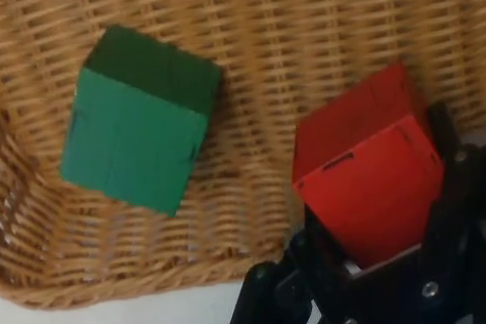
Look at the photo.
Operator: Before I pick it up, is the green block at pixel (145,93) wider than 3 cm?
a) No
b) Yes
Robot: b
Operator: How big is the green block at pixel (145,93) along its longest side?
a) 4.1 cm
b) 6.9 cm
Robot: b
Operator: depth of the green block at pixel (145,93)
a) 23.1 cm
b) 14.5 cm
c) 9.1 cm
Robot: a
